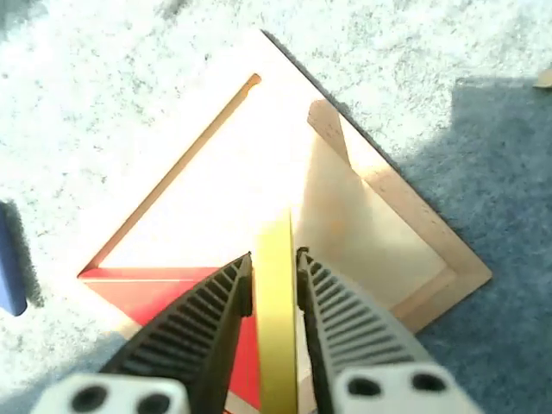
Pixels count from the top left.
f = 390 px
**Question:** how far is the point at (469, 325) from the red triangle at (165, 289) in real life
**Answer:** They're about 12.3 centimetres apart.

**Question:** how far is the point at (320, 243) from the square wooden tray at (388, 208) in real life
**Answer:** They're about 2.8 centimetres apart.

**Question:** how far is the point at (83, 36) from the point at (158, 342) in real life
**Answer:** They're about 10.2 centimetres apart.

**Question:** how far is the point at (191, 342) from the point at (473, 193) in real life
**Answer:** They're about 10.9 centimetres apart.

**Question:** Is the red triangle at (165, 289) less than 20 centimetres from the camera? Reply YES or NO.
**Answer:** YES

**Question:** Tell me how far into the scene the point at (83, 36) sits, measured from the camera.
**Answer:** Its depth is about 12.8 centimetres.

